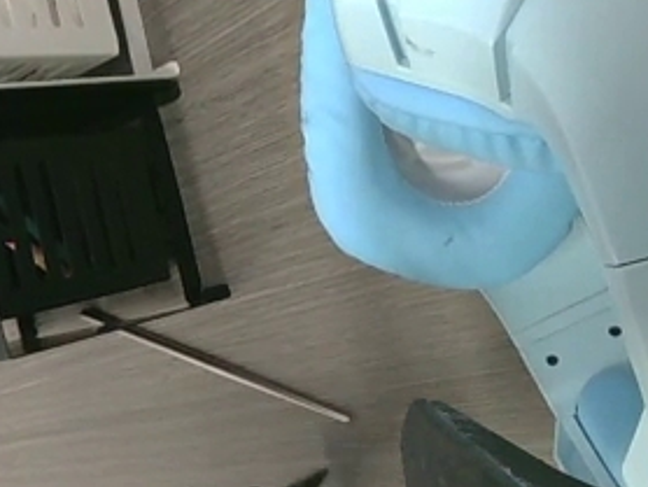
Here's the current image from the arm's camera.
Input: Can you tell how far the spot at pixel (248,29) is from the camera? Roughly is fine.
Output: 41 centimetres
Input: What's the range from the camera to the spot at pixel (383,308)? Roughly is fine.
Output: 39 centimetres
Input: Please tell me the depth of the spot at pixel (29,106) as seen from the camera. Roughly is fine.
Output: 38 centimetres
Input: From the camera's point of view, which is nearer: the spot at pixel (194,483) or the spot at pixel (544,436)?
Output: The spot at pixel (544,436)
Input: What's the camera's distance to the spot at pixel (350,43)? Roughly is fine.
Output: 20 centimetres
